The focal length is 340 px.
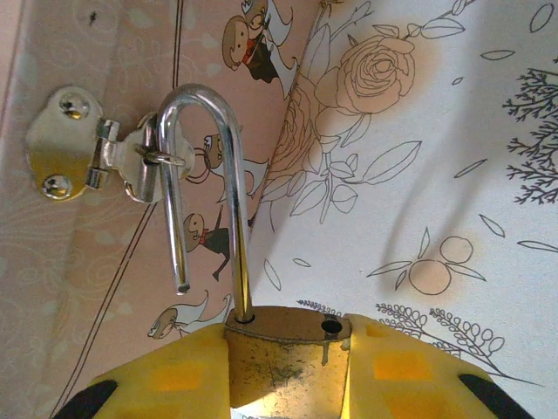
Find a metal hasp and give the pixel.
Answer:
[78, 148]

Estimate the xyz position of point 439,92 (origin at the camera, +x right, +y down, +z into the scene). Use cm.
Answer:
(4.8, -3.5, 10.2)

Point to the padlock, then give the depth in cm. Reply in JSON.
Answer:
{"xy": [288, 349], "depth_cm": 7.4}

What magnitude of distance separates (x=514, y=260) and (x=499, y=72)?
5.2 cm

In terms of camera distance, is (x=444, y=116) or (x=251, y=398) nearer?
(x=251, y=398)

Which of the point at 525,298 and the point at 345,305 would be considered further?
the point at 345,305

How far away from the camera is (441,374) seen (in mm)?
63

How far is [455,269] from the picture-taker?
9.7 centimetres

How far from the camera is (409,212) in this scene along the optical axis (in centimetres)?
10.5

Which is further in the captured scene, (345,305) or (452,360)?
(345,305)

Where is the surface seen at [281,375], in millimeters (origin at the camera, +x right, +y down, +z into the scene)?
(0, 37, 75)

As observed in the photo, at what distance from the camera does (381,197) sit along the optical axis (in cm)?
10.9

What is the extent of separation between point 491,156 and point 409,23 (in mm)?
50

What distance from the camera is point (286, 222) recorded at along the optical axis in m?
0.128

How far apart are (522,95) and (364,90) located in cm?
4.5

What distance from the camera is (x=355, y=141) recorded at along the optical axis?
11.5 cm

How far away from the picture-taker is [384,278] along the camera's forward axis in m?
0.108

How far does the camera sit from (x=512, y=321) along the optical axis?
0.090m
